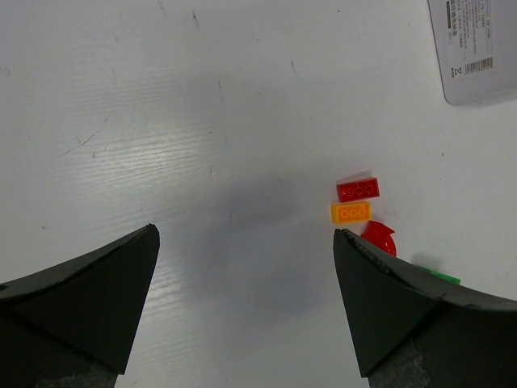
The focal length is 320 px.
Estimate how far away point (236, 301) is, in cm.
26.6
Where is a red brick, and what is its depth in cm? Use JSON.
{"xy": [359, 188], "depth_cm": 26.9}
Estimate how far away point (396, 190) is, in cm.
28.7
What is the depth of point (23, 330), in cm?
6.6
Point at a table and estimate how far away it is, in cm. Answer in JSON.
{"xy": [161, 97], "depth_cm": 24.6}
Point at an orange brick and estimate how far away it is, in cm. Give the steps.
Location: (350, 212)
Opposite edges: (330, 213), (371, 212)
Apparent size = √((371 − 330)² + (213 − 212)²) = 41 px
Physical size ≈ 3.6 cm
Depth = focal length × physical size / apparent size = 320 × 3.6 / 41 = 28.1 cm
